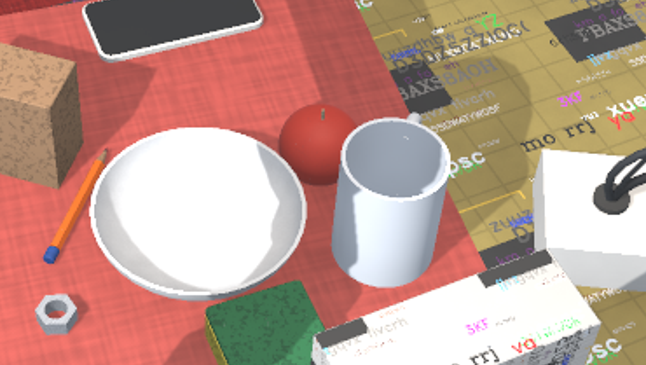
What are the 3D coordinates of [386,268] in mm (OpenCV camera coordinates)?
(47, 63, 1075)

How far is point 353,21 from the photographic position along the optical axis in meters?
1.27

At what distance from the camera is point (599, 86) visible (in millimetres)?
1245

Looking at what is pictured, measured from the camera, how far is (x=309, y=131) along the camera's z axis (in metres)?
1.11

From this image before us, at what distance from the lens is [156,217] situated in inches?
43.96

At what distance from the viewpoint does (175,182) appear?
1.13 m

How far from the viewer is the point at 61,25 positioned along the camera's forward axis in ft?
4.10

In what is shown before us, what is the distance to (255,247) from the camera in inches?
43.47

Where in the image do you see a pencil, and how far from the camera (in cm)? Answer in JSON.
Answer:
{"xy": [74, 210], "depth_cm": 111.0}

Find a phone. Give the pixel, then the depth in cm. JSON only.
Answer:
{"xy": [171, 16], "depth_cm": 125.3}

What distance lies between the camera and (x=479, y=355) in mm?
799
